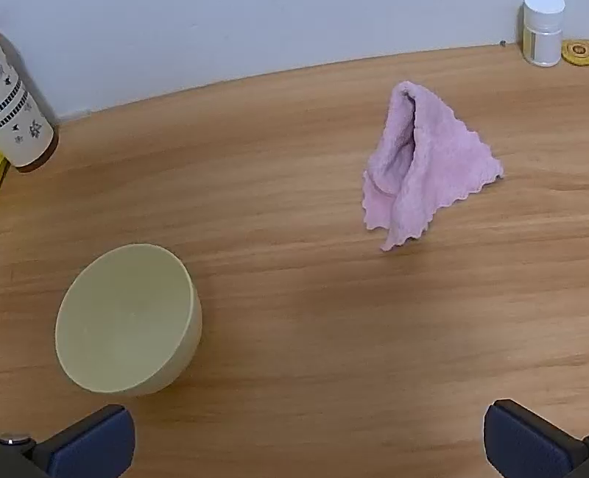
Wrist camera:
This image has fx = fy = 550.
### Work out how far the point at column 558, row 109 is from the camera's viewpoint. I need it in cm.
Seen from the camera, the point at column 558, row 109 lies at a depth of 42.0 cm.

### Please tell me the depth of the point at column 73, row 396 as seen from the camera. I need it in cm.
The point at column 73, row 396 appears at a camera distance of 41.1 cm.

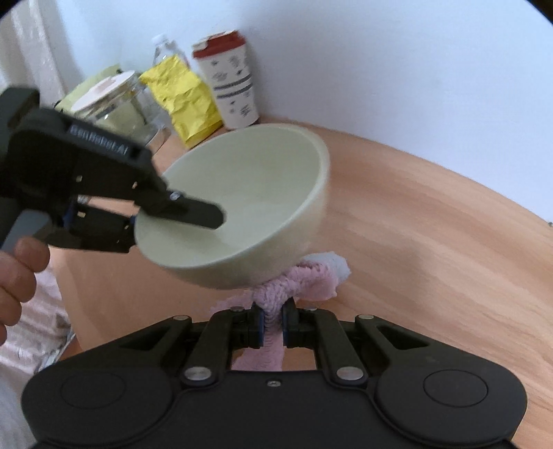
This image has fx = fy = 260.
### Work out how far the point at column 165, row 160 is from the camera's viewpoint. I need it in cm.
Seen from the camera, the point at column 165, row 160 lies at a depth of 44.8 cm.

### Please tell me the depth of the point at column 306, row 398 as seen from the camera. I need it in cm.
The point at column 306, row 398 appears at a camera distance of 4.7 cm.

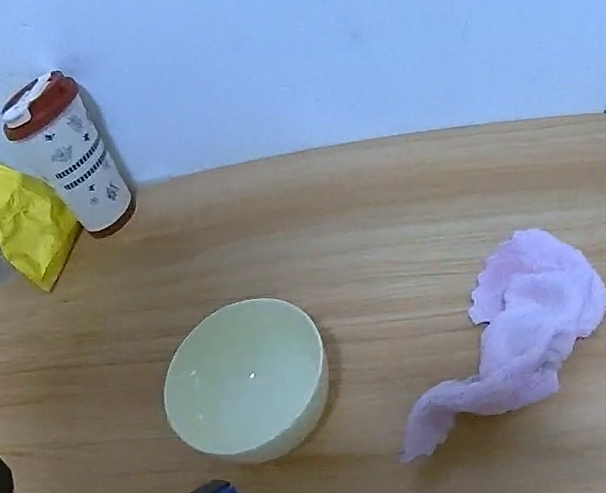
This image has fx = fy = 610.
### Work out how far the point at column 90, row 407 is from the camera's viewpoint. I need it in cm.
Seen from the camera, the point at column 90, row 407 lies at a depth of 48.3 cm.

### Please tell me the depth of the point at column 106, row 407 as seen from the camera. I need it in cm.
The point at column 106, row 407 appears at a camera distance of 47.7 cm.

